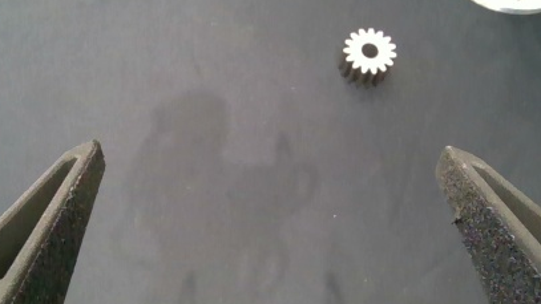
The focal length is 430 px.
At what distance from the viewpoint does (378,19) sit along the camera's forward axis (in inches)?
16.03

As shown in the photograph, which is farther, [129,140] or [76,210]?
[129,140]

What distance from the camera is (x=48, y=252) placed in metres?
0.083

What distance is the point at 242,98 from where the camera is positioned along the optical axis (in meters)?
0.377

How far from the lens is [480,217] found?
0.106m

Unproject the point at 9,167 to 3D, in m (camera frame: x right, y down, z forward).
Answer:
(-0.221, 0.013, 0.347)

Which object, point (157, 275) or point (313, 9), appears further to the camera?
point (313, 9)

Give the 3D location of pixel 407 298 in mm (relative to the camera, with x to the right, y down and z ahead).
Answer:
(103, 111, 331)

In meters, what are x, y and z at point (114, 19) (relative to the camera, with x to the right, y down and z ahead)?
(-0.146, -0.124, 0.397)

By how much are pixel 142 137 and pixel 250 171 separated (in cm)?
9.7

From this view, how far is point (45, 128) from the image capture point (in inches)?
14.16

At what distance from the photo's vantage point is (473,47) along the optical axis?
40.2 cm

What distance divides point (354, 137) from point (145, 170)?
17.7cm

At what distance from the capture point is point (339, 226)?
346mm

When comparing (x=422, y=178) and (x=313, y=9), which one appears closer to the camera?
(x=422, y=178)

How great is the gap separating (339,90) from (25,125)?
0.901 ft

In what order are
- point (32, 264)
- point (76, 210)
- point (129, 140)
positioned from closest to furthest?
point (32, 264)
point (76, 210)
point (129, 140)

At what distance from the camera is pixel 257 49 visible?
1.288ft

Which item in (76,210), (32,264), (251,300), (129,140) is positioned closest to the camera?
(32,264)

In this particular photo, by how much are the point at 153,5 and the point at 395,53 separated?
226mm

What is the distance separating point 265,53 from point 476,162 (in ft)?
0.966

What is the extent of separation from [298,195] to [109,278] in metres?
0.163

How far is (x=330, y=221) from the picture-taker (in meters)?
0.347
